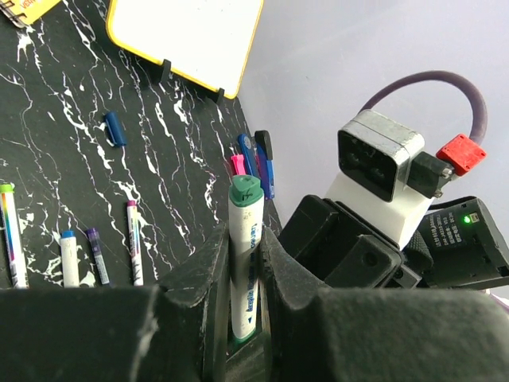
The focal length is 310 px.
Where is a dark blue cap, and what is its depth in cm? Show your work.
Location: (114, 125)
Endpoints: (109, 111), (121, 145)
Size in the image = √((121 - 109)² + (145 - 111)²) = 36 px
Physical size ≈ 4.3 cm
Depth = focal length × physical size / size in the image = 310 × 4.3 / 36 = 37.0 cm
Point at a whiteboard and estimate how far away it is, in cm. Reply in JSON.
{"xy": [203, 36], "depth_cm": 50.0}
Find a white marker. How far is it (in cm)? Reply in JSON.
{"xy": [246, 192], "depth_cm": 11.4}
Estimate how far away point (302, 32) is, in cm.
66.9
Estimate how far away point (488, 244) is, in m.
0.199
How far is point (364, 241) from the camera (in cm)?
16.7
